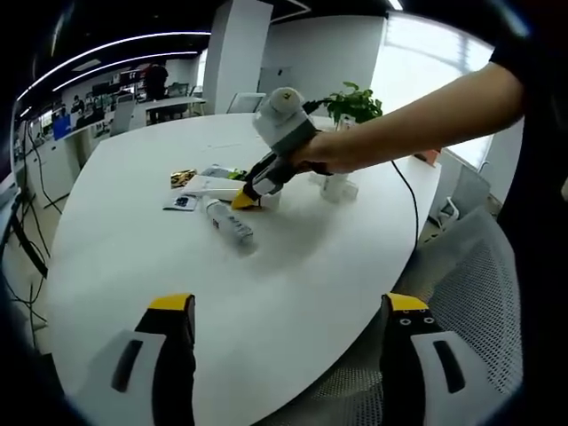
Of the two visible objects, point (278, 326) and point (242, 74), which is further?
point (242, 74)

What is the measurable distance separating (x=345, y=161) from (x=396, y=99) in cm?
251.6

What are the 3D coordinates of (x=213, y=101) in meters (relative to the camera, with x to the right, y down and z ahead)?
(-1.137, -1.685, 2.326)

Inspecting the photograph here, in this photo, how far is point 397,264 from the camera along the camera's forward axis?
0.893ft

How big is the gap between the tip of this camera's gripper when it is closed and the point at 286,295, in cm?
9.7

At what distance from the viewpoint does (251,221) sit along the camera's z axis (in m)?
0.300

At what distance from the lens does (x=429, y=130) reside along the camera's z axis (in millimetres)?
166

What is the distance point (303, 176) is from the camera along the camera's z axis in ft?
1.513

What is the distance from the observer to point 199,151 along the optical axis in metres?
0.497

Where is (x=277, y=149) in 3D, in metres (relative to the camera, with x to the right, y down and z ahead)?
(-0.015, -0.083, 0.238)

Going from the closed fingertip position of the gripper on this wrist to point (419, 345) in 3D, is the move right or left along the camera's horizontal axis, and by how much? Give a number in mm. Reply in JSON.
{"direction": "right", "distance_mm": 58}

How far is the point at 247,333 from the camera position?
0.534ft

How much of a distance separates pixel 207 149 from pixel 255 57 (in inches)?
113.01

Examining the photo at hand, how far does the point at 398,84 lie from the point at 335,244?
2.602 metres

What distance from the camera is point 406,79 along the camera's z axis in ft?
5.185

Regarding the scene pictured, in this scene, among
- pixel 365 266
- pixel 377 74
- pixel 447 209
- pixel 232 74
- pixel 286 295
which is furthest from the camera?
pixel 232 74

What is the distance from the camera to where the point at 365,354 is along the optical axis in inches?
6.18

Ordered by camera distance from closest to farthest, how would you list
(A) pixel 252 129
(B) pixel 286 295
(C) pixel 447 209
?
(B) pixel 286 295 < (A) pixel 252 129 < (C) pixel 447 209

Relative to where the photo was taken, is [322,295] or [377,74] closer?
[322,295]

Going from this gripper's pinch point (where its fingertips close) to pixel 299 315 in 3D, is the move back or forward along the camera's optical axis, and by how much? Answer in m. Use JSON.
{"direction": "forward", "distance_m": 0.065}

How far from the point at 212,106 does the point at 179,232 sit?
9.460ft

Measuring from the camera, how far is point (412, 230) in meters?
0.358

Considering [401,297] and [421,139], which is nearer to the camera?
[401,297]

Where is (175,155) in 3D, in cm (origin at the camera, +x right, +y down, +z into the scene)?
(-33.0, -16.6, 45.9)

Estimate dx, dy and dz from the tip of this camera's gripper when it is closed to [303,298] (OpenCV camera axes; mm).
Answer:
(21, 52, 83)

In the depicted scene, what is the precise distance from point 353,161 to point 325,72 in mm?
3007

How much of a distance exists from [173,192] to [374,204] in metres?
0.443
